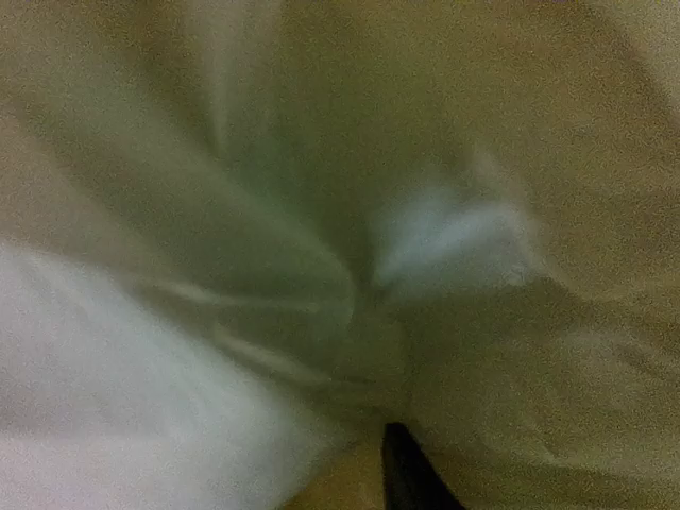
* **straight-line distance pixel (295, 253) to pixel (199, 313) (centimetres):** 3.8
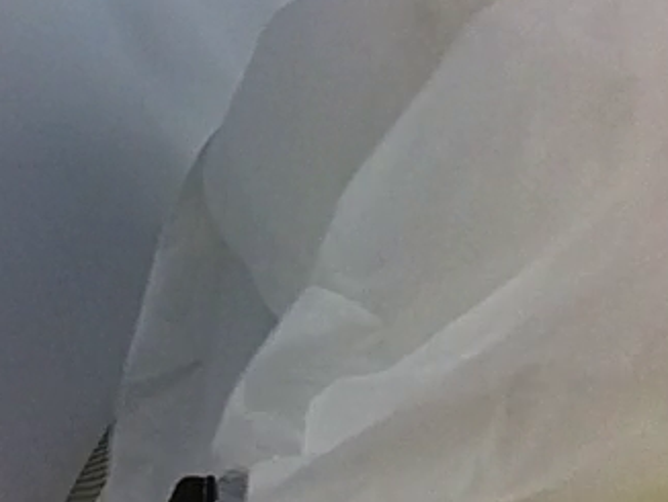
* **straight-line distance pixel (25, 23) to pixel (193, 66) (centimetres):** 12.9
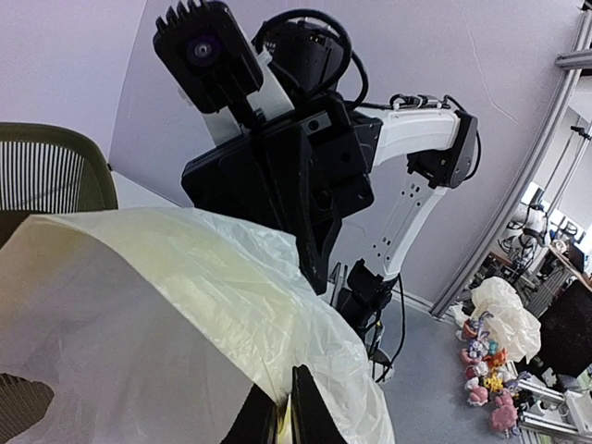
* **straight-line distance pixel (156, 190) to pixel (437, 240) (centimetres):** 76.8
